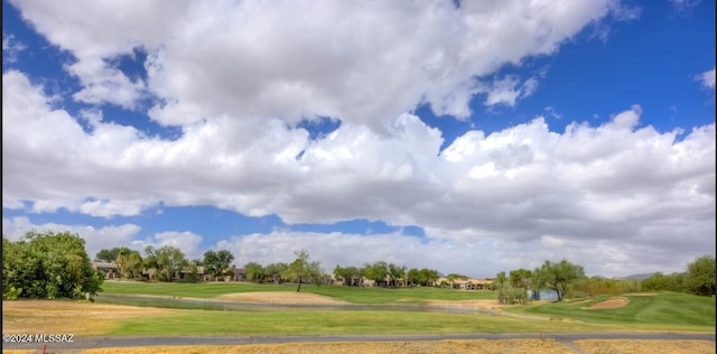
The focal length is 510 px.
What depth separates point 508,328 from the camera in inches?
1558

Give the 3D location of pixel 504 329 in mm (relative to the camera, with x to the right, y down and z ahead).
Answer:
(11156, 11669, 38781)

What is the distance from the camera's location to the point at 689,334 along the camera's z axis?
130ft

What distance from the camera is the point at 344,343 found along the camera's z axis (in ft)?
98.5

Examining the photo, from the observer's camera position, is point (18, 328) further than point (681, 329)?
No

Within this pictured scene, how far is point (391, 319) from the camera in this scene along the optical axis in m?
44.8

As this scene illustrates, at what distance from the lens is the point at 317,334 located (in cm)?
3303

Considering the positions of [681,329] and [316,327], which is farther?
[681,329]

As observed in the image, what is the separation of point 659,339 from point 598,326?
906 centimetres

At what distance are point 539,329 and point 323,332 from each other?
1707cm

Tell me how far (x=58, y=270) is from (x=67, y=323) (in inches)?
1198

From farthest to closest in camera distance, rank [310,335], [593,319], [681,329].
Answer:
[593,319] > [681,329] > [310,335]

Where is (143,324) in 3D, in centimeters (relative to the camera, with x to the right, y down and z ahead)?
(-1541, 1058, 3650)

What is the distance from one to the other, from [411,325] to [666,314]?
36087mm

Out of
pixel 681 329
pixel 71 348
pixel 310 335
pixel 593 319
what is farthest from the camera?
pixel 593 319

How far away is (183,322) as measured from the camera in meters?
38.1

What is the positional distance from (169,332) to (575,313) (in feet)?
171

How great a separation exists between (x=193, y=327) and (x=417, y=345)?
15.3 metres

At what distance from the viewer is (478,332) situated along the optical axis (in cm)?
3722

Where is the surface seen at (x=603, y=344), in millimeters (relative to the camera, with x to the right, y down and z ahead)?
(16105, 11019, 33438)

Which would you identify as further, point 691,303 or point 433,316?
point 691,303

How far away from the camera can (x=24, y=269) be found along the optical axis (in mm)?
60219

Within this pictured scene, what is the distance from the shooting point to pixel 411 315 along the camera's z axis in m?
50.9
